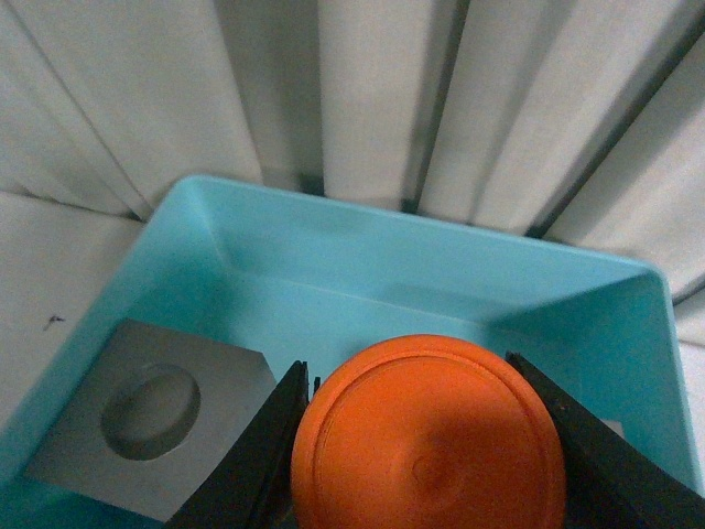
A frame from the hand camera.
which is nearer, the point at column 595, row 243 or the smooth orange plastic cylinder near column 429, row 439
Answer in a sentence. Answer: Pretty sure it's the smooth orange plastic cylinder near column 429, row 439.
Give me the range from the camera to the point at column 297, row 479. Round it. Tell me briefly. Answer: 7 cm.
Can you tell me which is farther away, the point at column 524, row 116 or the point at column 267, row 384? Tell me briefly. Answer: Farther: the point at column 267, row 384
